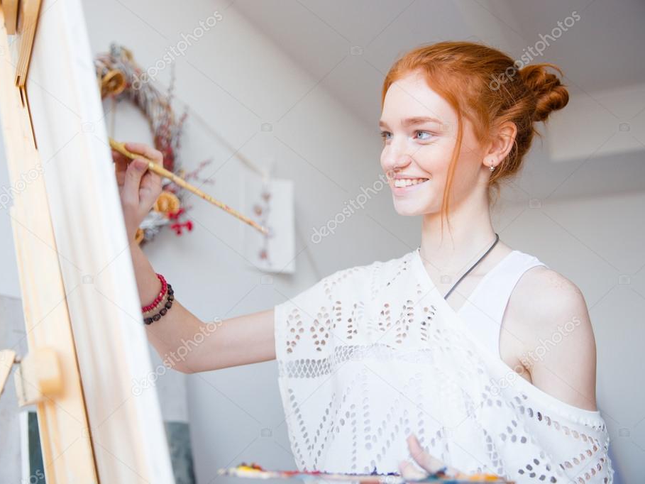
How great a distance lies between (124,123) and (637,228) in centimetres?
217

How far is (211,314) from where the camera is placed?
92.2 inches

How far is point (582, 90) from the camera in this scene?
2824 millimetres

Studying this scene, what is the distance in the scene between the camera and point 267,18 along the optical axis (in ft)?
8.78

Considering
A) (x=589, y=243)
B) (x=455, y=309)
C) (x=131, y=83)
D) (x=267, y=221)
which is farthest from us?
(x=589, y=243)

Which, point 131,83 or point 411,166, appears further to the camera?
point 131,83

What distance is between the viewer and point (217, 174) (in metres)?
2.47

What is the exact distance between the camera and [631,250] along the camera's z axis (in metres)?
3.14

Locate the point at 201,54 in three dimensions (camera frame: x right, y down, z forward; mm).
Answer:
(-400, -623, 2455)

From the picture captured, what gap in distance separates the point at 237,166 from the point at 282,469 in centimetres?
102

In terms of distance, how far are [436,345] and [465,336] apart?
0.17 feet

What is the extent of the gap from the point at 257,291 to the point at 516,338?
1418 millimetres

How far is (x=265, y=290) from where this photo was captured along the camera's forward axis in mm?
2583

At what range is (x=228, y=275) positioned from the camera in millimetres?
2438

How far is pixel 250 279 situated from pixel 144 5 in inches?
37.0

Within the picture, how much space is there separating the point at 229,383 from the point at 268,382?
19 cm

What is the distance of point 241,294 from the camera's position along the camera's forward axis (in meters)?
2.47

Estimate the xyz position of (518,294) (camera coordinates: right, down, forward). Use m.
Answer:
(0.34, 0.09, 1.27)

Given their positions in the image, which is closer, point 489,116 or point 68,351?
point 68,351

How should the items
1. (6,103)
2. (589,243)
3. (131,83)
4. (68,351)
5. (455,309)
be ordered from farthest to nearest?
1. (589,243)
2. (131,83)
3. (455,309)
4. (6,103)
5. (68,351)

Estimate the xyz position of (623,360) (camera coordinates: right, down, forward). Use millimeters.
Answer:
(1267, 501, 3126)

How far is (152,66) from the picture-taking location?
7.42 feet

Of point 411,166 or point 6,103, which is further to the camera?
point 411,166
